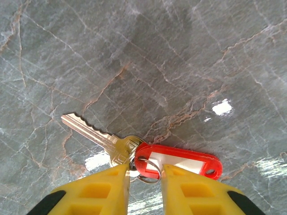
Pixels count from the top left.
Is the separation between the silvery key seen at (x=96, y=134) and the tool tip below 5 cm?
a) Yes b) No
a)
Which way, and how far, should the hand shift sideways to be centered on the red tag seen at (x=179, y=162)? Report lengths in cm.
1.8 cm to the right
Need depth of the red tag seen at (x=179, y=162) from the camera.
a) 16.4 cm b) 28.5 cm c) 49.6 cm d) 9.4 cm
d)
I'd like to know the vertical offset, gripper frame, from my fingers' line to the red tag seen at (x=179, y=162). Report lengths in cm.
0.4 cm up
